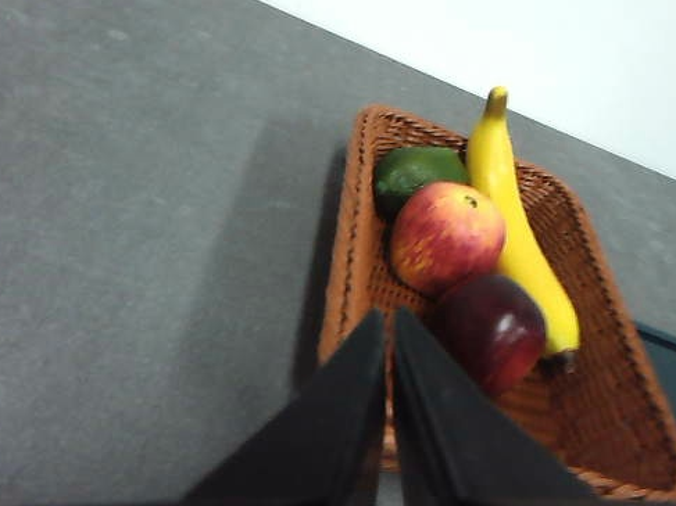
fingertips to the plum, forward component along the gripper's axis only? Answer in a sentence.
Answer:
Ignoring sideways offset, the plum is ahead of the fingertips along the tool axis by 0.172 m.
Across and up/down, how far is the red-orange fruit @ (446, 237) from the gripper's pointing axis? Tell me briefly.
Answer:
Move the gripper 0.033 m right and 0.095 m down.
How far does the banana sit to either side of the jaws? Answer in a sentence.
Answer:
The left/right displacement of the banana relative to the tool tip is 0.089 m right.
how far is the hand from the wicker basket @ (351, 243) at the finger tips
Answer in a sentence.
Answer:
The gap between the jaw tips and the wicker basket is about 0.214 m.
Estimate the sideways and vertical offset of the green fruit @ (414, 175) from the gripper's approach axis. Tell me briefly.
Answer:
The gripper should go 0.016 m right and 0.080 m down.
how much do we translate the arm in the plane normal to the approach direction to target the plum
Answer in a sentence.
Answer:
For the TCP to aim directly at the plum, the required in-plane correction is 0.053 m right and 0.118 m down.
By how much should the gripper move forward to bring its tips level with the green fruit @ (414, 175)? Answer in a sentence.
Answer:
The axial distance from the jaws to the green fruit @ (414, 175) is 0.300 m.
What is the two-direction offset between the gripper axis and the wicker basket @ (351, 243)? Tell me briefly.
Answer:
It's 0.021 m left and 0.081 m down.
